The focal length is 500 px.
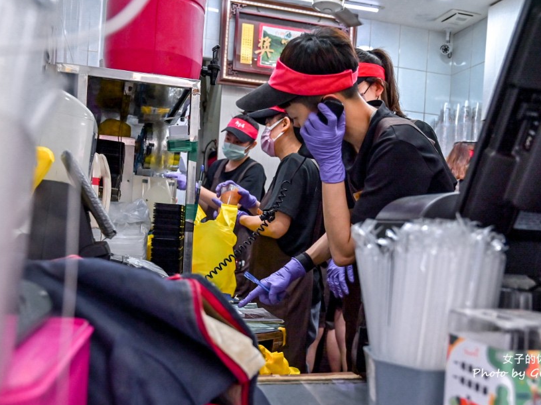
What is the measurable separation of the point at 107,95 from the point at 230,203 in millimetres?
1142

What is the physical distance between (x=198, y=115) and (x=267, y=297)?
0.77 metres

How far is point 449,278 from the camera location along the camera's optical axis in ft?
1.55

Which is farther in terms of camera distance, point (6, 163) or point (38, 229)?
point (38, 229)

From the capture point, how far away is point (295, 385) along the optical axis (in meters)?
0.80

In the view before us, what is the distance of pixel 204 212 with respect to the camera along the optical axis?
2.97m

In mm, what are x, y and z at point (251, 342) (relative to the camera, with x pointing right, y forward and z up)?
(-21, 569, -161)

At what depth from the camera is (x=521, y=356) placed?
397mm

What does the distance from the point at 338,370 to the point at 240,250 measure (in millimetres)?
822

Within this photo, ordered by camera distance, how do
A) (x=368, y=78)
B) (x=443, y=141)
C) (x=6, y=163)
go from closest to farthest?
(x=6, y=163) < (x=368, y=78) < (x=443, y=141)

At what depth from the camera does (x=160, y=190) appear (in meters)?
2.19

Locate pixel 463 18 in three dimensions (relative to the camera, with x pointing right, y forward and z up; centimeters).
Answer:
(186, 493, 178)

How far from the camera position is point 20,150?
34 centimetres

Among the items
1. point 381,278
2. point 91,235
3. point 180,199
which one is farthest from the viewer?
point 180,199

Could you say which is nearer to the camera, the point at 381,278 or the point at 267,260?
the point at 381,278

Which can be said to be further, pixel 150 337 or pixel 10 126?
pixel 150 337

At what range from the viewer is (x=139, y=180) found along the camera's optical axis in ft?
7.22

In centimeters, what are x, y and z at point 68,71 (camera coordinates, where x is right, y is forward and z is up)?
(-64, 160, 41)

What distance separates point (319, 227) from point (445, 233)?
206 centimetres

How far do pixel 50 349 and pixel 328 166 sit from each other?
1.20 meters

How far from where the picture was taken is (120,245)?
1.73 m

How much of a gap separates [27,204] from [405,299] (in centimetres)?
35

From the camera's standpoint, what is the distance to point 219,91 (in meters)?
4.57
